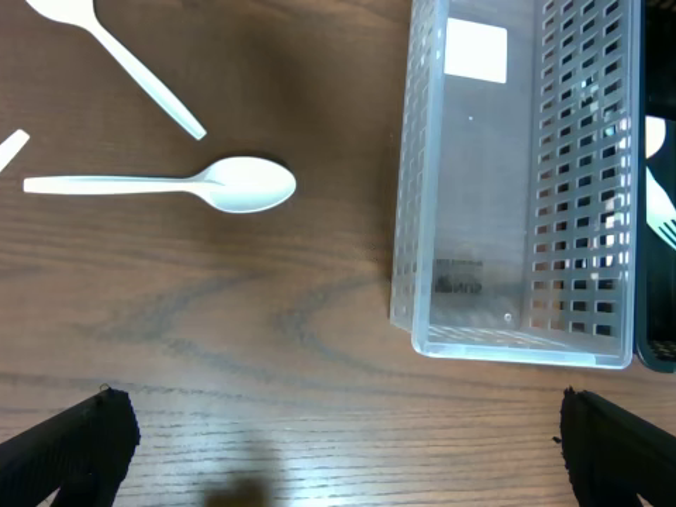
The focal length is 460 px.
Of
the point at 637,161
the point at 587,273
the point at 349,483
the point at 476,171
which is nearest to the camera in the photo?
the point at 637,161

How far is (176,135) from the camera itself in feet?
0.994

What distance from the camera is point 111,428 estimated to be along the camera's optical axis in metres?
0.090

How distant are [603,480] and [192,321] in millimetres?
258

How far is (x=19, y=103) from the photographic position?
0.287 meters

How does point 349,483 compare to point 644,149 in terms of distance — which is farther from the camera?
point 349,483

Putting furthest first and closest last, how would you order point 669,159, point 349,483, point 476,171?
1. point 669,159
2. point 476,171
3. point 349,483

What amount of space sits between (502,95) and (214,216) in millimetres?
234

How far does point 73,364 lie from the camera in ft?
0.920

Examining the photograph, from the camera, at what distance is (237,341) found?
0.300 meters

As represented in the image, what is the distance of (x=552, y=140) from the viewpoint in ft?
1.075

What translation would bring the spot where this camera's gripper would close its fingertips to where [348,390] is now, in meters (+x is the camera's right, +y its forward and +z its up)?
(0.007, 0.215, -0.059)

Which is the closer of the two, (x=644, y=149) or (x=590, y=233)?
(x=644, y=149)

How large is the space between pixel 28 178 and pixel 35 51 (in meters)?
0.083

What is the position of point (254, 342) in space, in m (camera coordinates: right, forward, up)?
(-0.055, 0.301, -0.059)

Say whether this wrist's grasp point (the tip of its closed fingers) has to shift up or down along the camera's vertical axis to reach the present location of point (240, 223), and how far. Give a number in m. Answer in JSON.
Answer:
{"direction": "up", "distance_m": 0.054}

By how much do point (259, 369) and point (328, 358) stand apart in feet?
0.152

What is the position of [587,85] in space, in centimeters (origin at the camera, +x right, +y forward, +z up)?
(16.6, 29.9, 11.2)

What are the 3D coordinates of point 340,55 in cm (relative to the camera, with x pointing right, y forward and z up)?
(0.1, 33.0, 14.3)

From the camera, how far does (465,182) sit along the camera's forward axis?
13.30 inches

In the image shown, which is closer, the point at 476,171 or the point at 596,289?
the point at 596,289

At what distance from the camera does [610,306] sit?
0.265 m

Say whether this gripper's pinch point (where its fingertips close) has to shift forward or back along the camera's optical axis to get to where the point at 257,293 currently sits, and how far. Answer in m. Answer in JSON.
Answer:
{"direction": "forward", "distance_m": 0.209}

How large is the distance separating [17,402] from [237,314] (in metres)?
0.138

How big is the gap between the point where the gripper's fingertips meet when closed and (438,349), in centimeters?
14.3

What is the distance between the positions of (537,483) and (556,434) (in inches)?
1.51

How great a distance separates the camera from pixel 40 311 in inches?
11.00
